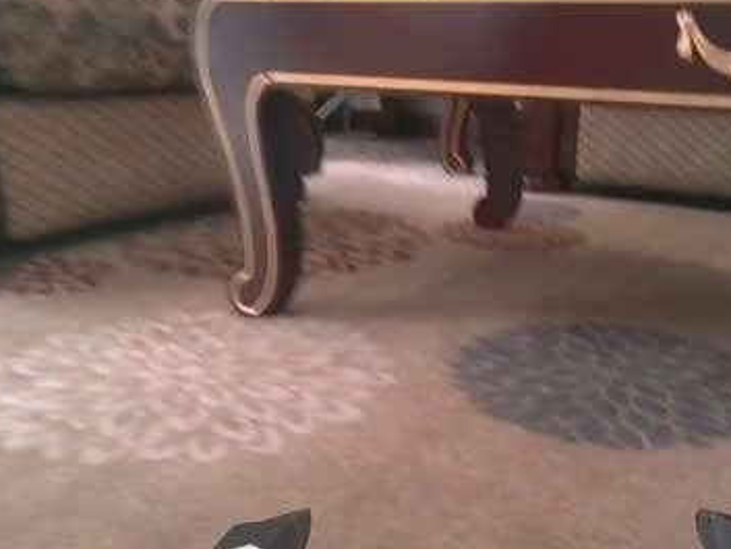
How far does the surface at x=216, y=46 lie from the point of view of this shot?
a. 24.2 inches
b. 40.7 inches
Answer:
b. 40.7 inches
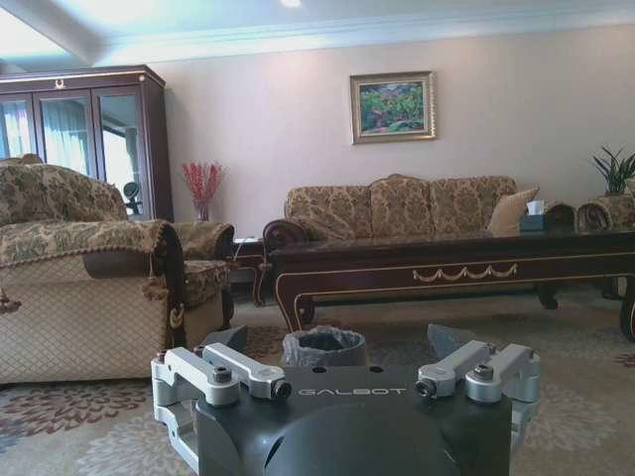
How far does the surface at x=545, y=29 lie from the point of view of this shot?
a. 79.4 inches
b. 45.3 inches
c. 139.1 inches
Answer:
c. 139.1 inches
